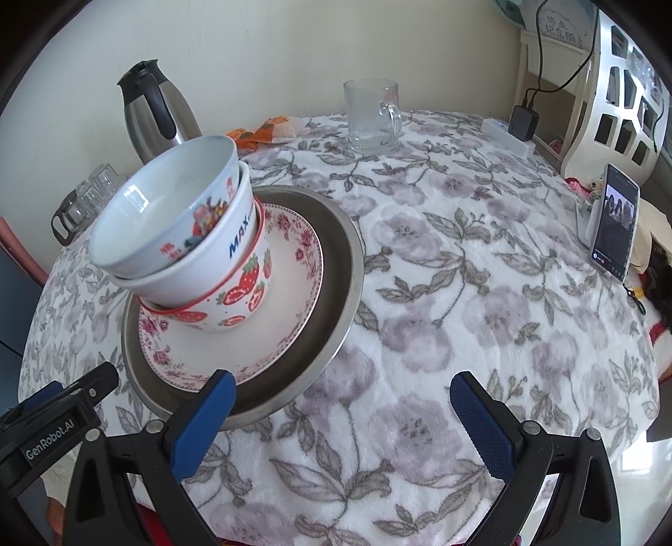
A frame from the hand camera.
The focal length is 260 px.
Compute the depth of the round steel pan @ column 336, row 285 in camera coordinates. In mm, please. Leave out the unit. 176
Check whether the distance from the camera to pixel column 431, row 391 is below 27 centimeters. Yes.
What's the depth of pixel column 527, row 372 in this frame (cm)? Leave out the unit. 17.9
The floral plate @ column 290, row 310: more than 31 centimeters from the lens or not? No.
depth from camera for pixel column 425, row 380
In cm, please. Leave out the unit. 19.1
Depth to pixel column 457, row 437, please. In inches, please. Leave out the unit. 6.5
